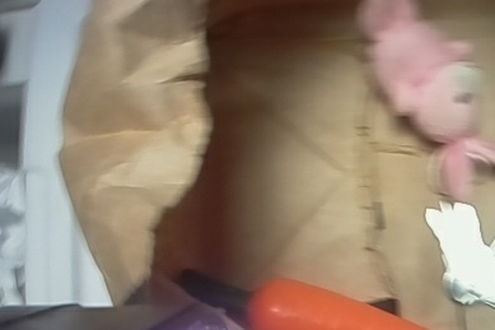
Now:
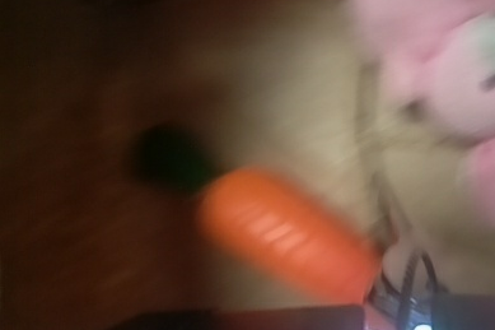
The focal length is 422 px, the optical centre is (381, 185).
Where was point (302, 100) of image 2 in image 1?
[324, 113]
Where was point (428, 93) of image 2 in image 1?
[418, 105]
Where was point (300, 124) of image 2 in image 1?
[322, 130]
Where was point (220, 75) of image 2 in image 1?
[264, 92]
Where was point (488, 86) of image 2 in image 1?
[457, 102]
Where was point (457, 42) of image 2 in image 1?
[439, 75]
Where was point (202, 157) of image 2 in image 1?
[243, 149]
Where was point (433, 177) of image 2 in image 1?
[413, 172]
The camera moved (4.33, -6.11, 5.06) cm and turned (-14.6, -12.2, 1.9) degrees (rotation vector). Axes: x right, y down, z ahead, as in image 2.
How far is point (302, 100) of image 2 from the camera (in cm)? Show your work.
Match in image 1: (324, 113)
Lens distortion: small
Corrected for the turn = (324, 113) rotated by (14.6, 12.2, -1.9) degrees = (409, -4)
Parallax in x = 409 - 302 = 107 px
Pixels from centre = 409 - 381 = 28 px
Depth = (focal length * move right - pixels from centre * move ahead) / parallax = (422 * 4.33 - 28 * 5.06) / 107 = (1827.26 - 141.68) / 107 = 1685.58 / 107 = 15.8 cm
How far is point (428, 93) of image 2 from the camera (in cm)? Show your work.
Match in image 1: (418, 105)
Lens distortion: small
Corrected for the turn = (418, 105) rotated by (14.6, 12.2, -1.9) degrees = (515, -25)
Parallax in y = -25 - 93 = -118 px
Pixels from centre = -25 - 185 = -210 px
Depth = (focal length * move down - pixels from centre * move ahead) / parallax = (422 * (-6.11) - (-210) * 5.06) / (-118) = (-2578.42 - (-1062.6)) / (-118) = -1515.82 / (-118) = 12.8 cm
